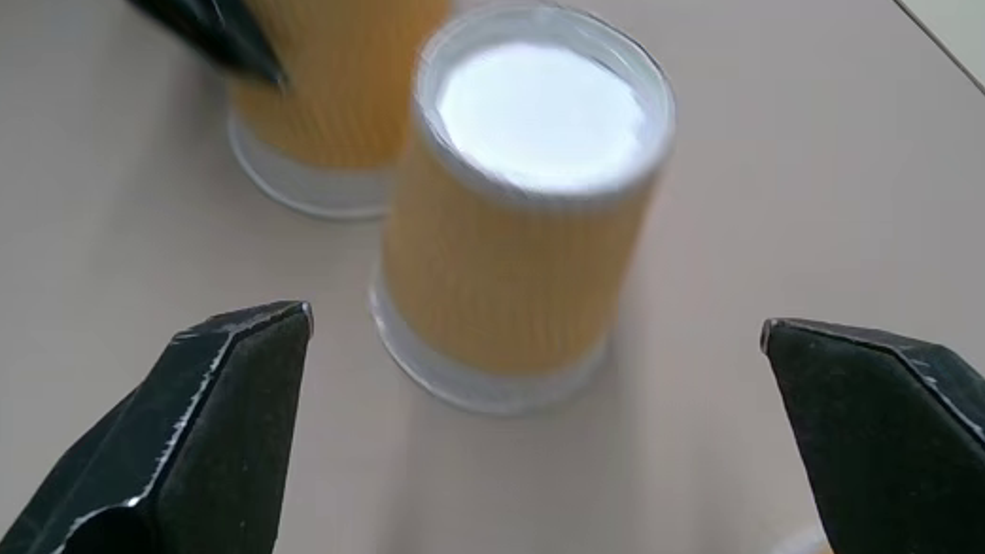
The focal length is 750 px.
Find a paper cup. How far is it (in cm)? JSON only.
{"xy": [541, 138], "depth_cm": 15.4}
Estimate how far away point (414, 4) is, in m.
0.193
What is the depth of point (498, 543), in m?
0.196
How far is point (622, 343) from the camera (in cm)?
23.2
